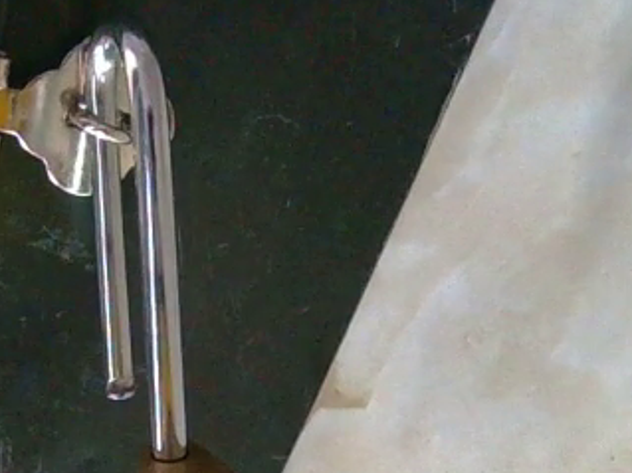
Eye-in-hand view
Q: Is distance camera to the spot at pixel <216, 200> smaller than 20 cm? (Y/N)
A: Y
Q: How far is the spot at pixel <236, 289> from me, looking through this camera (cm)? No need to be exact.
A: 14 cm
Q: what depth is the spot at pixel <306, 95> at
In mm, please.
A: 130 mm
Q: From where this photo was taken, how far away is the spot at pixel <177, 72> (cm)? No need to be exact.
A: 12 cm
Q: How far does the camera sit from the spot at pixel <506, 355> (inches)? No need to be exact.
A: 5 in
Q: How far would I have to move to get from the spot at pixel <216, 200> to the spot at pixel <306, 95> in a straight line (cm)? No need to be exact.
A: 2 cm
